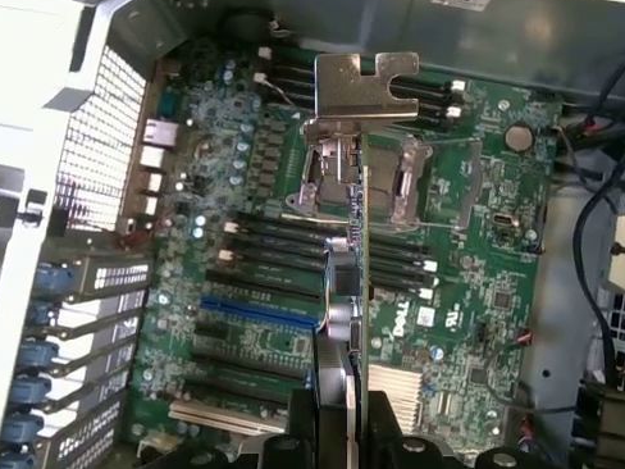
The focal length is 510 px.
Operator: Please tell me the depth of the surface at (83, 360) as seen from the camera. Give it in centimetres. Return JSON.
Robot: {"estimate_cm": 30.1}
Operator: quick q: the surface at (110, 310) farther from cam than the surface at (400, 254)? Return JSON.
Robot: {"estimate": false}
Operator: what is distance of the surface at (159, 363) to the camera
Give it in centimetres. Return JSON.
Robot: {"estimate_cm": 38.6}
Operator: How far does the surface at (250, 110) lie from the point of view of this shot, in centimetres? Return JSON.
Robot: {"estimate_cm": 38.8}
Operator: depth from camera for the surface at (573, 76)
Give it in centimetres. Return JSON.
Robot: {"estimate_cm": 34.5}
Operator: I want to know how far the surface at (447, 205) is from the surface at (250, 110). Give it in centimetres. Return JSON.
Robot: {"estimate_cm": 16.7}
